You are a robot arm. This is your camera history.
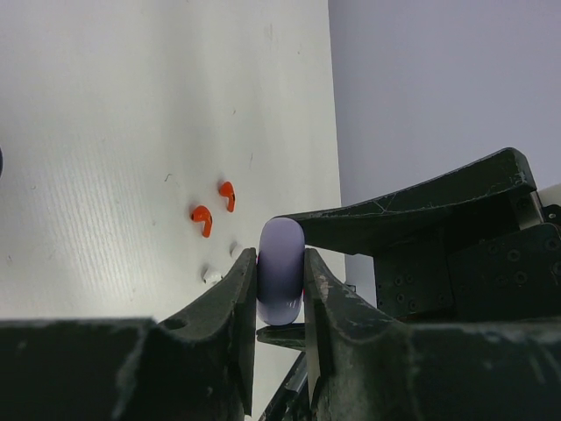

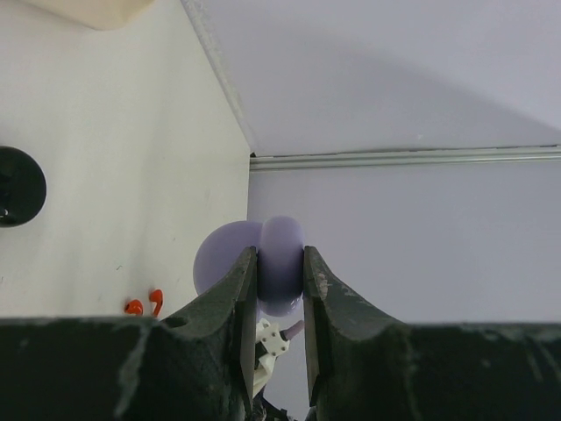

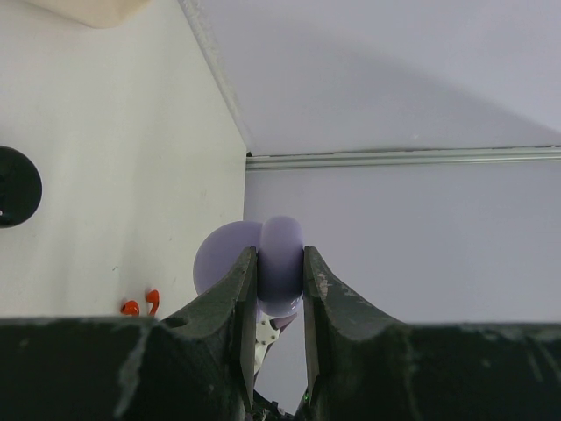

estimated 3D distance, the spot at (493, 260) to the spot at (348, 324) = 90.9 centimeters
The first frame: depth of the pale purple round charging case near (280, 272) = 13.6 centimeters
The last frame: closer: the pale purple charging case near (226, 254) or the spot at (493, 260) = the pale purple charging case near (226, 254)
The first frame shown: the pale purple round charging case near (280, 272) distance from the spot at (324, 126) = 55.1 centimeters
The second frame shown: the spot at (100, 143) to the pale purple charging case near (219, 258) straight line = 21.8 centimeters
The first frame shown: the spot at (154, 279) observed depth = 26.0 centimeters
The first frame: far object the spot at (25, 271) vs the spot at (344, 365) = the spot at (25, 271)
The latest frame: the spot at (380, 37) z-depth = 54.8 centimeters
